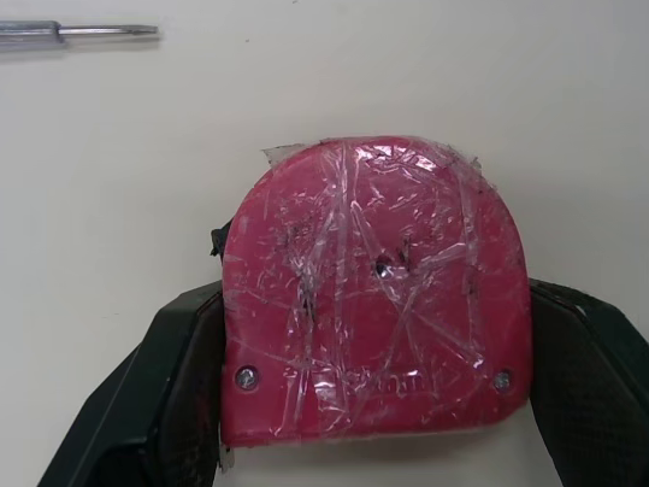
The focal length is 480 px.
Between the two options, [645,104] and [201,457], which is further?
[645,104]

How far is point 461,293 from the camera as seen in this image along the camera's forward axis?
8.3 centimetres

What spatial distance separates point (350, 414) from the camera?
0.077 meters

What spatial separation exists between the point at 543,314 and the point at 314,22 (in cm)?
9.3

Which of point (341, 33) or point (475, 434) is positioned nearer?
point (475, 434)

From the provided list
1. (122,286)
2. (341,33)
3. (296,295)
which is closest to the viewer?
(296,295)

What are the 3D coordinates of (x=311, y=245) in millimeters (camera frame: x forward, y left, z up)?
(85, 2, 0)

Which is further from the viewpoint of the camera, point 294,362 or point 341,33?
point 341,33

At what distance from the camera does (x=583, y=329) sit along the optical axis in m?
0.073

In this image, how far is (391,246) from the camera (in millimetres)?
84

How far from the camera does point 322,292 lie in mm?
83

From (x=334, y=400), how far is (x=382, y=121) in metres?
0.069

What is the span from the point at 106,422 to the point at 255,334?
0.091ft

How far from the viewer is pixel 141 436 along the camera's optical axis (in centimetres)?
5.9

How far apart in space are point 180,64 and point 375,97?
2.03 inches

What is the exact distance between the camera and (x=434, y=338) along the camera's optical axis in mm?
80

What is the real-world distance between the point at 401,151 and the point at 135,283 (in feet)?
0.209

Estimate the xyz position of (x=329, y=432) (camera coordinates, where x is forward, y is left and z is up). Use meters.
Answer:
(0.077, -0.001, -0.031)

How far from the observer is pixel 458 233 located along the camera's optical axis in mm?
85

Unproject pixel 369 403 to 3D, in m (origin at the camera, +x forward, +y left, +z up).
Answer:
(0.077, -0.007, -0.026)

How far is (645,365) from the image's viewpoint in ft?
0.208

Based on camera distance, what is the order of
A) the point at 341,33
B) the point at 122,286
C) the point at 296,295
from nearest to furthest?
the point at 296,295, the point at 122,286, the point at 341,33
